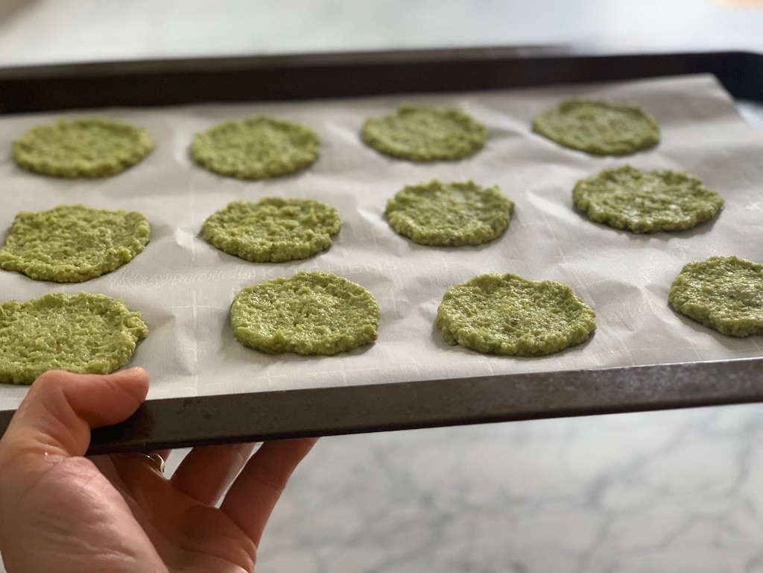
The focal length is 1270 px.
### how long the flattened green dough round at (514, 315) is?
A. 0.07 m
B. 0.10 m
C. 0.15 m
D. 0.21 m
A

